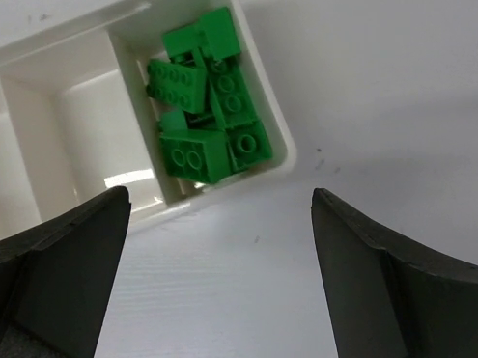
whats the distance gripper tips -> the white tray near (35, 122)
a) 13cm b) 21cm
Answer: b
